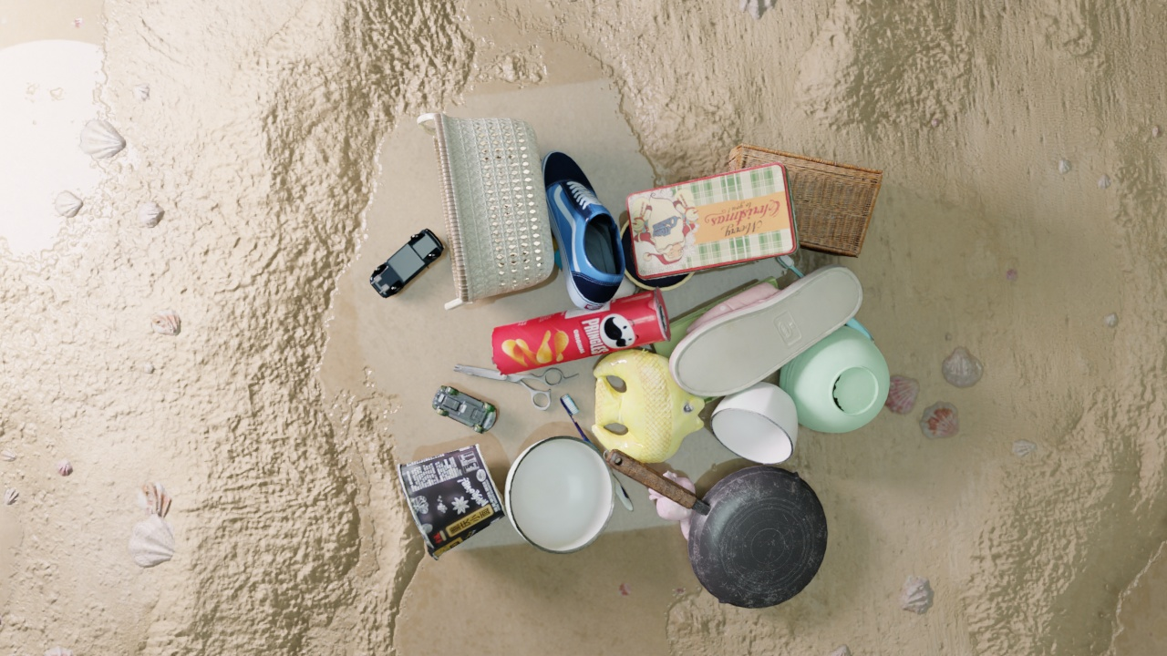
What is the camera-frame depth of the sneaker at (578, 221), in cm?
107.5
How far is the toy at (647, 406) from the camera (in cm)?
112.6
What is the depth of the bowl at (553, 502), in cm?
112.3
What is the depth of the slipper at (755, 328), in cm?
109.4
